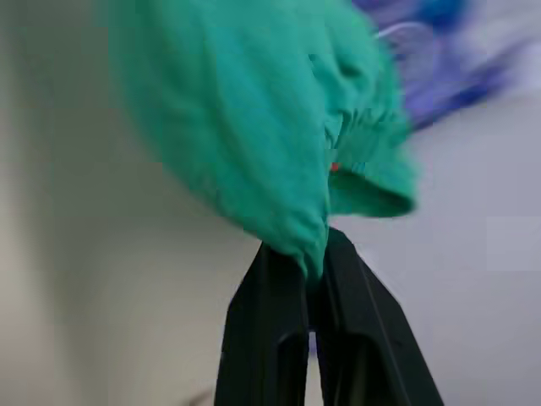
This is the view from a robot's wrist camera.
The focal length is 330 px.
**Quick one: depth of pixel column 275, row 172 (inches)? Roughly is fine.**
about 3 inches

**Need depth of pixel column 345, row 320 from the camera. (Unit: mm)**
about 62 millimetres

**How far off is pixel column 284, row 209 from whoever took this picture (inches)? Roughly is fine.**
about 3 inches

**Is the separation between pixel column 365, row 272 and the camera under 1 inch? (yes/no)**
no

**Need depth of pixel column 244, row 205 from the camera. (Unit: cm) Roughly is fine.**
about 7 centimetres

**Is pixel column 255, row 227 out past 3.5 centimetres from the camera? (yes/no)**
yes

